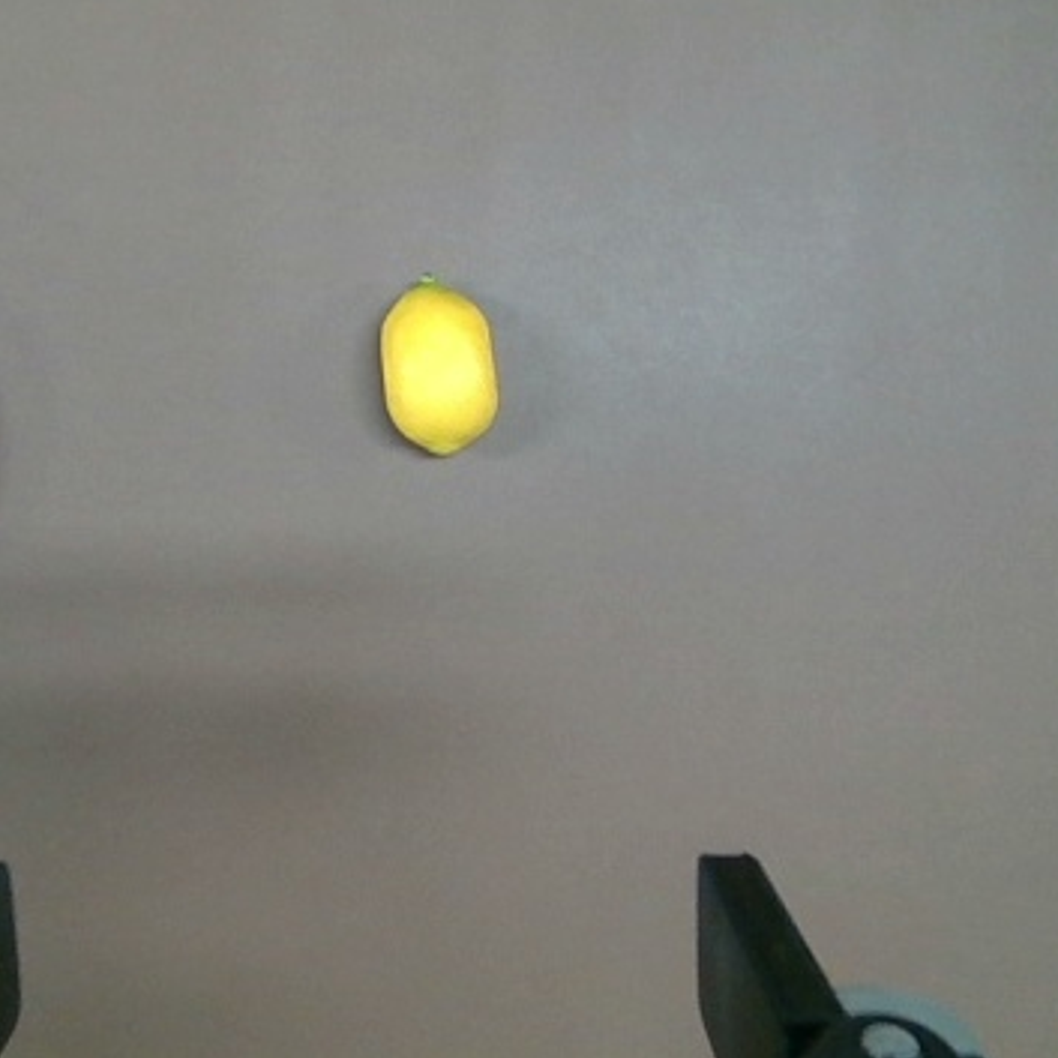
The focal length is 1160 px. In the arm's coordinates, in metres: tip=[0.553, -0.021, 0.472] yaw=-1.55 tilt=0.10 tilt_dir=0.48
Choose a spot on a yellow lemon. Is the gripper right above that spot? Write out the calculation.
Yellow lemon: pixel (439, 355)
Spot straight below the gripper: (446, 535)
Gap right in the image ≈ -0.001 m
Gap up in the image ≈ 0.095 m
Image right, in the arm's axes = (cos(yaw), sin(yaw)) = (cos(-1.55), sin(-1.55)) = (0.021, -1.000)
Image up, in the arm's axes = (-sin(yaw), cos(yaw)) = (1.000, 0.021)
Move = gap right × image right + gap up × image up = -0.001 × (0.021, -1.000) + 0.095 × (1.000, 0.021) = (0.095, 0.003) m
New position = tip + move = (0.553, -0.021) + (0.095, 0.003) = (0.648, -0.018) m
Distance to move = √(0.095² + 0.003²) = 0.095 m
Lined up (within 0.02 m)? 0.095 ≥ 0.02, so no
